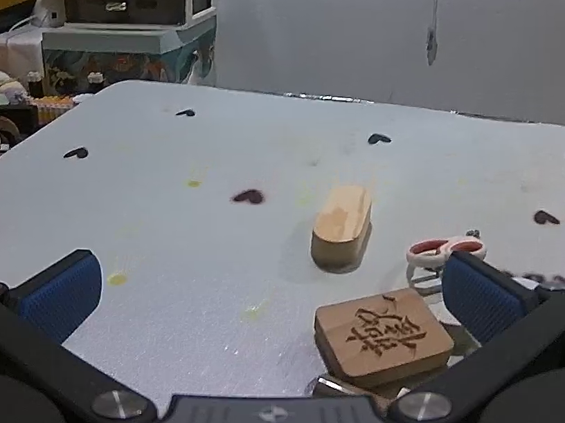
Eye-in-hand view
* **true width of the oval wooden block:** 47mm.
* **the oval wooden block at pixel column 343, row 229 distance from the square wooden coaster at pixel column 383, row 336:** 113mm.
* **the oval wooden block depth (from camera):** 401mm.
